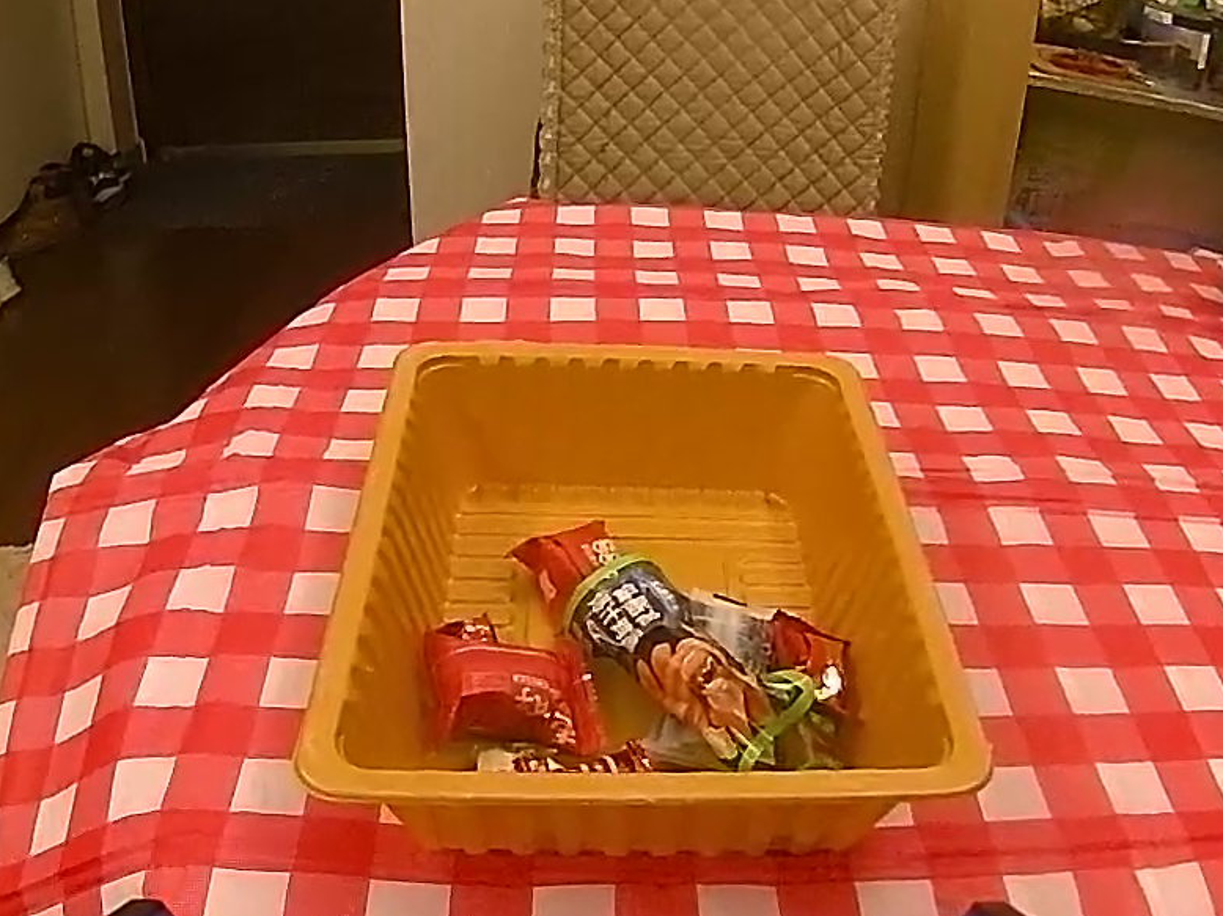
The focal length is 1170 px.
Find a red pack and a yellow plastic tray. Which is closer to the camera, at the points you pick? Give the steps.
Red pack: pixel (491, 692), depth ≈ 41.1 cm
Yellow plastic tray: pixel (744, 472), depth ≈ 55.3 cm
Depths: 41.1 < 55.3
Closer to the camera: red pack
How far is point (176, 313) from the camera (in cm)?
238.5
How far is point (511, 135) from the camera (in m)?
1.577
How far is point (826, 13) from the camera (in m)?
1.243
